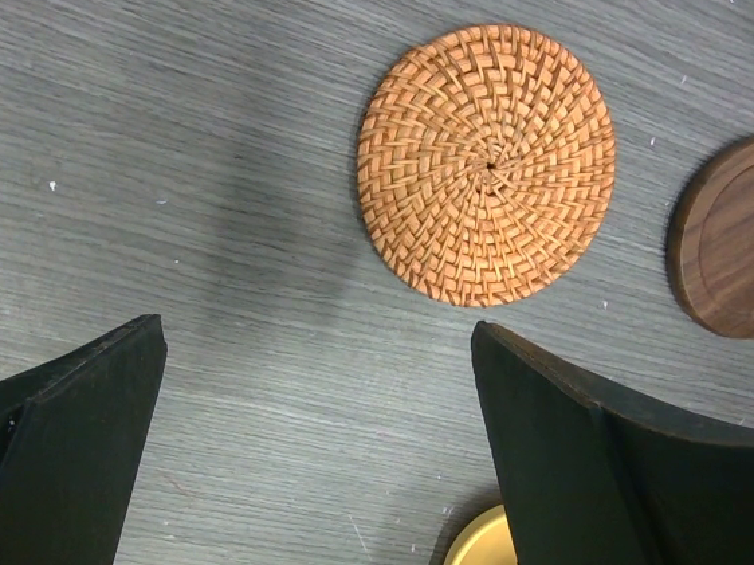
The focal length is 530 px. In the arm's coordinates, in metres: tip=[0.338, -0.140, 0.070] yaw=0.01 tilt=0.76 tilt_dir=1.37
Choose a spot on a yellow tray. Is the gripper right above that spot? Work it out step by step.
Yellow tray: at (480, 554)
Going straight down, the gripper lands at: (289, 293)
Error right in the image ~ 0.084 m
Error up in the image ~ -0.116 m
Image right, in the arm's axes = (cos(yaw), sin(yaw)) = (cos(0.01), sin(0.01)) = (1.000, 0.010)
Image up, in the arm's axes = (-sin(yaw), cos(yaw)) = (-0.010, 1.000)
Move = error right * image right + error up * image up = 0.084 * (1.000, 0.010) + (-0.116) * (-0.010, 1.000) = (0.085, -0.115) m
Goal = tip + move = (0.338, -0.140) + (0.085, -0.115) = (0.423, -0.255) m
Length of the move = sqrt(0.085**2 + (-0.115)**2) = 0.143 m
Lined up (within 0.02 m)? 0.143 >= 0.02, so no
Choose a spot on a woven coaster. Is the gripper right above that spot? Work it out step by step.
Woven coaster: at (487, 149)
Going straight down, the gripper lands at: (289, 293)
Error right in the image ~ 0.075 m
Error up in the image ~ 0.056 m
Image right, in the arm's axes = (cos(yaw), sin(yaw)) = (cos(0.01), sin(0.01)) = (1.000, 0.010)
Image up, in the arm's axes = (-sin(yaw), cos(yaw)) = (-0.010, 1.000)
Move = error right * image right + error up * image up = 0.075 * (1.000, 0.010) + 0.056 * (-0.010, 1.000) = (0.074, 0.057) m
Goal = tip + move = (0.338, -0.140) + (0.074, 0.057) = (0.412, -0.083) m
Length of the move = sqrt(0.074**2 + 0.057**2) = 0.093 m
Lined up (within 0.02 m)? 0.093 >= 0.02, so no
